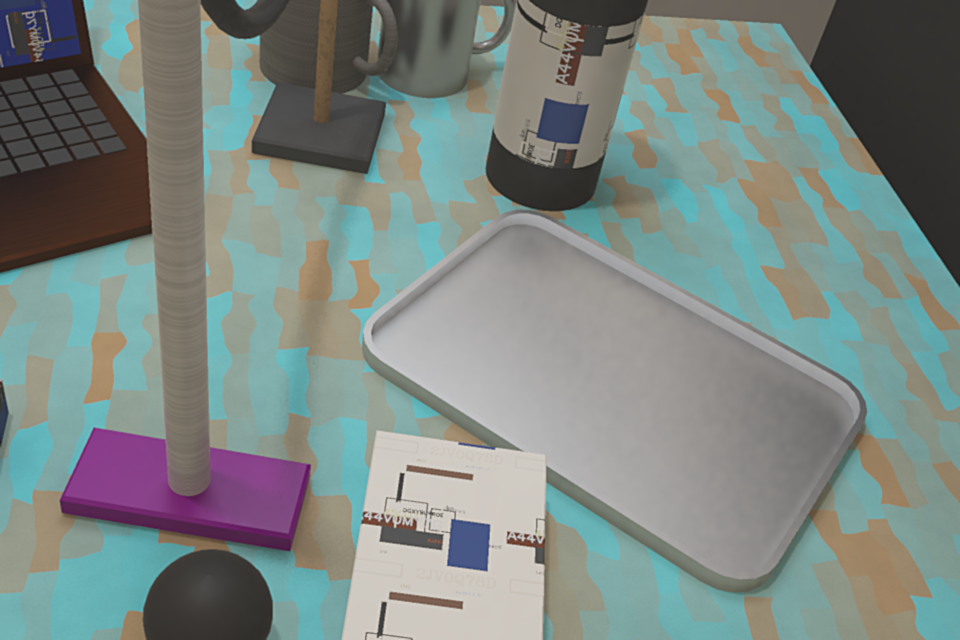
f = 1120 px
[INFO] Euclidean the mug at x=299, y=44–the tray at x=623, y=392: 38.6 cm
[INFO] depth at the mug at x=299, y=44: 87.2 cm
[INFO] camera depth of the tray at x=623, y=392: 70.8 cm
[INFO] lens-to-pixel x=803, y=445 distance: 69.8 cm
